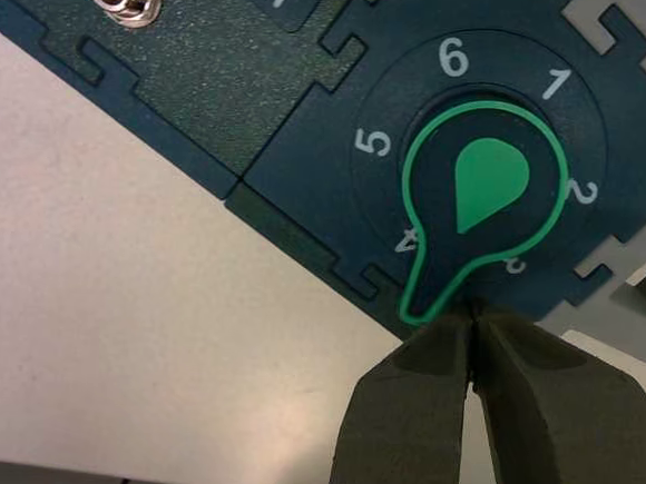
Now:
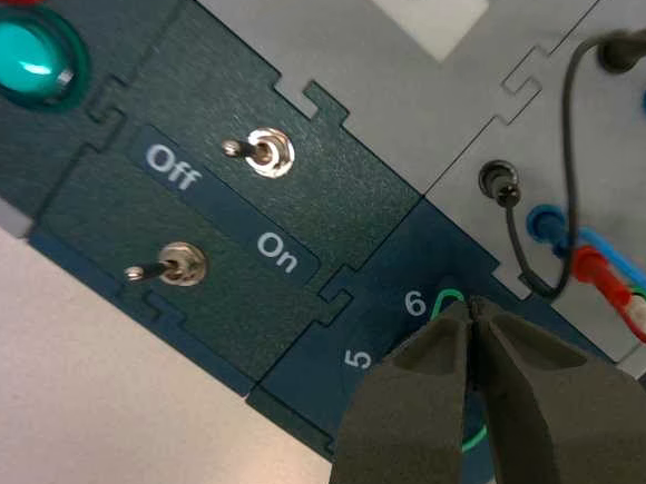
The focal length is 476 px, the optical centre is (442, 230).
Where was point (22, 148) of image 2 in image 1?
out of view
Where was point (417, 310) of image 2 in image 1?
[455, 69]
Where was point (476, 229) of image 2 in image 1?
out of view
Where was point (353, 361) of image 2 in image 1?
[367, 144]
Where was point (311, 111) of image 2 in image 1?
out of view
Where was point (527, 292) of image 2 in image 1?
[609, 42]
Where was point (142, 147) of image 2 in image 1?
out of view
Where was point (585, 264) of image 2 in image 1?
out of view
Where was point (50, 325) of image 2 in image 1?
[0, 168]
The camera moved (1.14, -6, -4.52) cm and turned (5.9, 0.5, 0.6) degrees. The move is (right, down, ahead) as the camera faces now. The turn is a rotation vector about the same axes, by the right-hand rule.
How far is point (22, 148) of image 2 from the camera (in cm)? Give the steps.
In image 1: out of view, so can't triangulate
Depth ≈ 16.1 cm
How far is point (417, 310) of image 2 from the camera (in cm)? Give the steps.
In image 1: (455, 69)
Lens distortion: small
Corrected for the turn = (455, 69) rotated by (-5.9, -0.5, -0.6) degrees = (449, 122)
Parallax in y = 122 − 310 = -188 px
Pixels from centre = 122 − 230 = -108 px
Depth = (focal length × move down − pixels from centre × move ahead) / parallax = (476 × (-6) − (-108) × (-4.52)) / (-188) = (-2856 − 488.16) / (-188) = -3344.16 / (-188) = 17.8 cm
